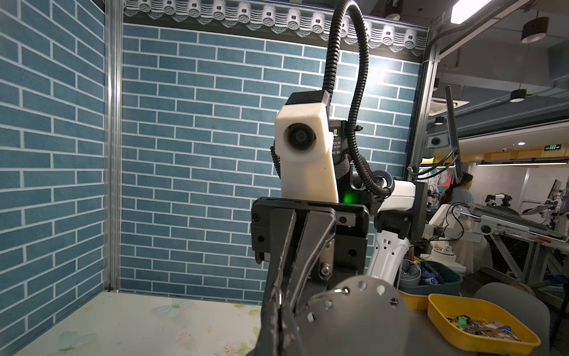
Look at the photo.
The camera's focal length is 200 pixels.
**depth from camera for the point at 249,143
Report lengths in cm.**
68.9 centimetres

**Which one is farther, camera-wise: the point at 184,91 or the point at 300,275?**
the point at 184,91

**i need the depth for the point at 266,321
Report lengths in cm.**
7.9 centimetres

